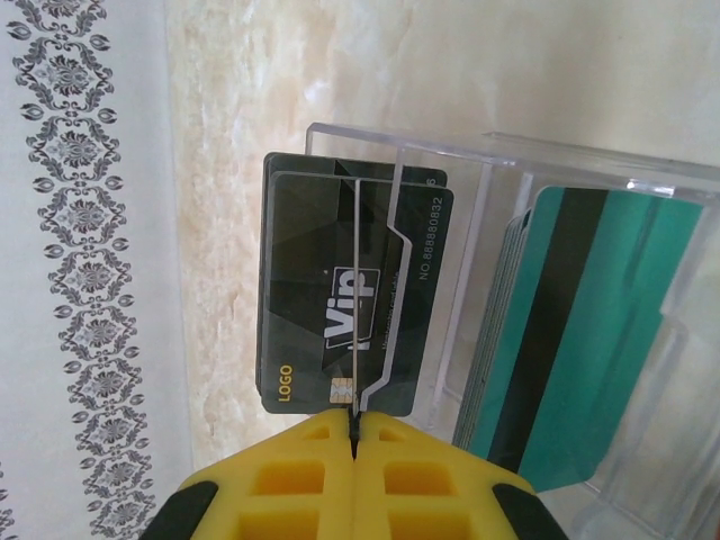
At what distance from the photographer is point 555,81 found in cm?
13.6

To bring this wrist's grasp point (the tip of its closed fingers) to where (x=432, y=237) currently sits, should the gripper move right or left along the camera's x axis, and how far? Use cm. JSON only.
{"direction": "right", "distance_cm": 2.3}

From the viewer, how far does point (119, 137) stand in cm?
40.1

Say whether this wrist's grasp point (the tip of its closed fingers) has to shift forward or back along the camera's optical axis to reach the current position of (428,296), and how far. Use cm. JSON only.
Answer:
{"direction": "forward", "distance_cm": 4.5}

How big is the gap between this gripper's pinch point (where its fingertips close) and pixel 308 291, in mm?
57

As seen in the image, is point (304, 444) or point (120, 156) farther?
point (120, 156)

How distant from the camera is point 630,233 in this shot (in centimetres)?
10.1

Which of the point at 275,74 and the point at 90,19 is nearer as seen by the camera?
the point at 275,74

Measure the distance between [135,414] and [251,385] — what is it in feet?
0.748

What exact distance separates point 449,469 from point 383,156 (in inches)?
5.99

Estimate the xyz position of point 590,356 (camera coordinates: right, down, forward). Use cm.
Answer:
(6.1, 2.1, 11.3)

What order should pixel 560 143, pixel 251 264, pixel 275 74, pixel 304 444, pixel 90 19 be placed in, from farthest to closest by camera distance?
pixel 90 19 > pixel 251 264 > pixel 275 74 > pixel 560 143 > pixel 304 444

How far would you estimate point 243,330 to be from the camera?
0.342 meters

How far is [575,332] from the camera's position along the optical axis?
10.8cm

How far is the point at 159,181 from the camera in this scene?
42.8cm

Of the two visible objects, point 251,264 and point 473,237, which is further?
point 251,264

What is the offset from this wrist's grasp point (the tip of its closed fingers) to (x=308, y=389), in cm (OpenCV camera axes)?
(-1.6, 0.6, 5.9)

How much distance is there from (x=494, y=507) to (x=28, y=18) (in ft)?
1.486

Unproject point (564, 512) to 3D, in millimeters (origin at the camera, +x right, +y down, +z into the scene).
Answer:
(76, 86, 157)

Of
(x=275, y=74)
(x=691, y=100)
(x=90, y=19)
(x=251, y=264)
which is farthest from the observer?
(x=90, y=19)

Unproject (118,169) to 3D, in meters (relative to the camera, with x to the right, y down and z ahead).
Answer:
(-0.218, -0.097, 0.409)

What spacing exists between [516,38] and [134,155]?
37.5cm

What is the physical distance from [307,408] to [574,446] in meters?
0.085

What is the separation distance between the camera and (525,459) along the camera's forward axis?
121 millimetres

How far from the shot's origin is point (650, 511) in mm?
135

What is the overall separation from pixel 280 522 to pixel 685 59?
0.139 meters

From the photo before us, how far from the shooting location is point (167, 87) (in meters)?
0.397
